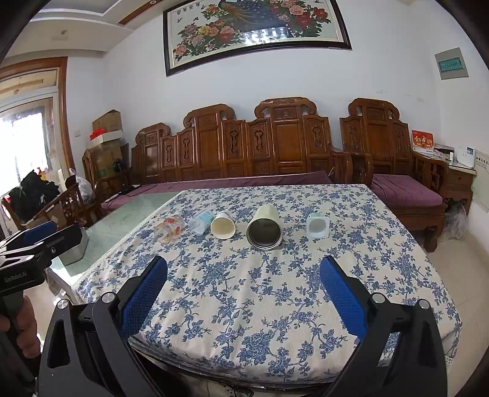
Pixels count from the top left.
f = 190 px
Q: How far should the jaws open to grab the white paper cup at pixel (223, 228)?
1. 7.4 cm
2. 4.7 cm
A: 1. 7.4 cm
Q: Work out how far the white paper cup at pixel (223, 228) is from the camera's viewpoint.
1. 30.0 cm
2. 99.6 cm
3. 54.7 cm
4. 16.5 cm
A: 3. 54.7 cm
